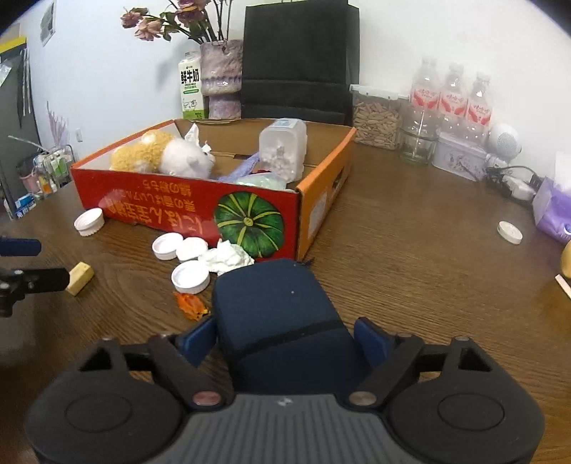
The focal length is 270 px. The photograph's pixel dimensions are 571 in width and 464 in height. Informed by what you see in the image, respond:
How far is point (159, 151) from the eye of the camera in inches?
11.39

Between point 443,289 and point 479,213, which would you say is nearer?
point 443,289

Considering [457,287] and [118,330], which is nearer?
[118,330]

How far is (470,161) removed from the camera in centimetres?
38.6

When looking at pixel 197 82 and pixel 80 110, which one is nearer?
pixel 197 82

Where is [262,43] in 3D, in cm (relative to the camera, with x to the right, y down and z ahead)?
(-5.3, -47.6, 44.5)

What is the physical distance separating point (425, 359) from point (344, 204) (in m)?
0.242

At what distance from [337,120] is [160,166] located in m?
0.364

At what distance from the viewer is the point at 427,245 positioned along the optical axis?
243 millimetres

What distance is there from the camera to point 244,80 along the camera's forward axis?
517 millimetres

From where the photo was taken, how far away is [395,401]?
5.2cm

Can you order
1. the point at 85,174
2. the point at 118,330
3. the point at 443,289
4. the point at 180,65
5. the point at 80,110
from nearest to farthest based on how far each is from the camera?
the point at 118,330 < the point at 443,289 < the point at 85,174 < the point at 180,65 < the point at 80,110

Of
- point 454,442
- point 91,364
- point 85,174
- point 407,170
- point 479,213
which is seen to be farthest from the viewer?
point 407,170

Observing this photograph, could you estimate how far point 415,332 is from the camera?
166 mm

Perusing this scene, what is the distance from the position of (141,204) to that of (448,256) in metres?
0.309

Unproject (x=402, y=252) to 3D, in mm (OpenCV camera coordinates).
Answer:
(109, -5, 233)

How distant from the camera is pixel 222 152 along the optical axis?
1.398ft

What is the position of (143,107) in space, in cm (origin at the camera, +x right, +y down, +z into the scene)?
(-57.4, -60.6, 83.1)

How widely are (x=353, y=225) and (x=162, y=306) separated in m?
0.196

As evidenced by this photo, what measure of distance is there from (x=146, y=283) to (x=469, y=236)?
13.37 inches

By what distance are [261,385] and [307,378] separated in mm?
20

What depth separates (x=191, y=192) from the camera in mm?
194

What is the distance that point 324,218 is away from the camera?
274 millimetres
